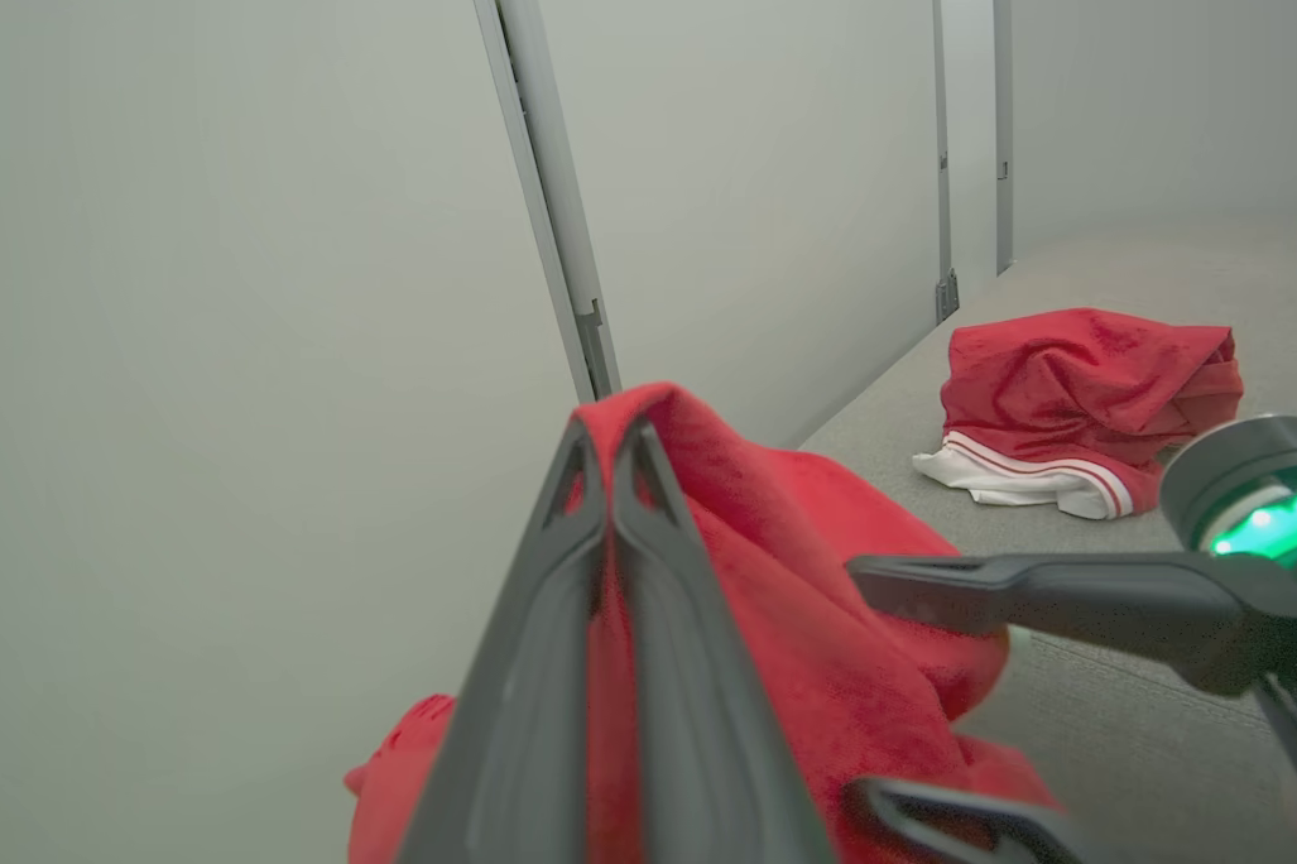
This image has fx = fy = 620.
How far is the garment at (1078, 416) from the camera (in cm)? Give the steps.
Real size ≈ 15.3 cm
Opposite edges: (1065, 511), (1094, 310)
Apparent size = sqrt((1094 - 1065)^2 + (511 - 310)^2) = 203 px
Distance = focal length * real size / apparent size = 620 * 15.3 / 203 = 46.7 cm
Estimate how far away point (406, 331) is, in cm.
58.9
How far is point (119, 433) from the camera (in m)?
0.44
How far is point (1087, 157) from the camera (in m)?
1.21
